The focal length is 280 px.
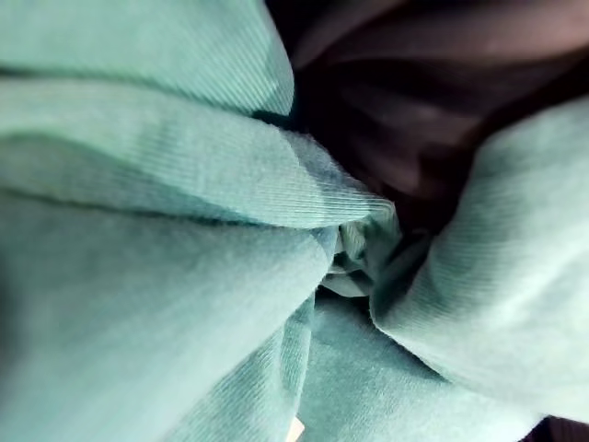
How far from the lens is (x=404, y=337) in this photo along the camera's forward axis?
0.237 feet

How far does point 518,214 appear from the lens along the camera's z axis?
5.3cm

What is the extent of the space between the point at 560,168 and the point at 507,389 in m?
0.055

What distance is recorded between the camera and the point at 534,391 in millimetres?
67

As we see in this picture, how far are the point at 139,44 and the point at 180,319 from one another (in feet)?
0.158

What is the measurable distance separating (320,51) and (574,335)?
0.261 ft

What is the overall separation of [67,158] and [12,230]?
0.047 feet

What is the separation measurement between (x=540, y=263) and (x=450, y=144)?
0.107 ft

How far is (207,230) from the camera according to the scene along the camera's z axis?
0.193 feet

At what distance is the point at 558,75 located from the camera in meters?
0.052

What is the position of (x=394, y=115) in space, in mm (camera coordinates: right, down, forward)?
(23, -29, 71)

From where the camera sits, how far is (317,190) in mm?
70

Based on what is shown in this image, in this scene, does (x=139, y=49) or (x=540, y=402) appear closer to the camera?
(x=139, y=49)

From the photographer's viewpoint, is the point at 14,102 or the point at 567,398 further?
the point at 567,398

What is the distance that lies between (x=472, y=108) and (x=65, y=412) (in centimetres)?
8.7

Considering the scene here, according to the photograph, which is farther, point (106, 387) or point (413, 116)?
point (413, 116)

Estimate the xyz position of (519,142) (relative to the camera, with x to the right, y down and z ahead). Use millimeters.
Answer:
(43, -17, 55)

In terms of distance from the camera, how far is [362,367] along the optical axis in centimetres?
8.8

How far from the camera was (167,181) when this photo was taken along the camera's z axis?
53mm

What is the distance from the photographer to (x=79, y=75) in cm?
4.8

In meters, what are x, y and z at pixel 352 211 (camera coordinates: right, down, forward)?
(0.014, -0.005, 0.077)
